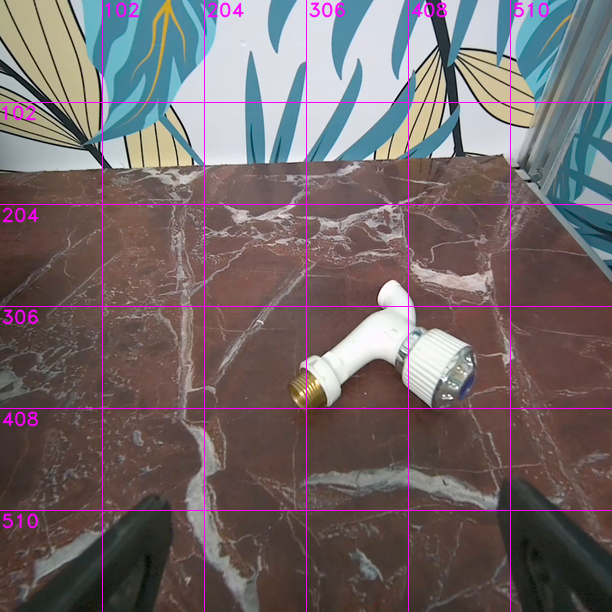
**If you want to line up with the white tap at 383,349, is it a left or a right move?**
right

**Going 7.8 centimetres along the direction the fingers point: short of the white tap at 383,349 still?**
Yes

